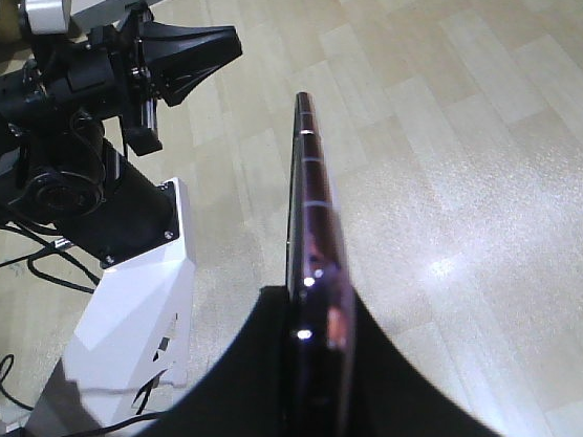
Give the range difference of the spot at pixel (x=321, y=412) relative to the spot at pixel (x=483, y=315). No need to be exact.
approx. -1.0 metres
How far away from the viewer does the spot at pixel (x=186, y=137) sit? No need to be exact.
approx. 1.8 metres
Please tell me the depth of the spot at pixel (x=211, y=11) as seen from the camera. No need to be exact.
approx. 2.2 metres
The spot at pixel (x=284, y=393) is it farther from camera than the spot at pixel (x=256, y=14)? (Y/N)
N
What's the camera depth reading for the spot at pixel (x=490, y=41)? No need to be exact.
approx. 1.5 metres
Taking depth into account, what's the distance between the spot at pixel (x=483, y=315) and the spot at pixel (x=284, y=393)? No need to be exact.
approx. 1.1 metres
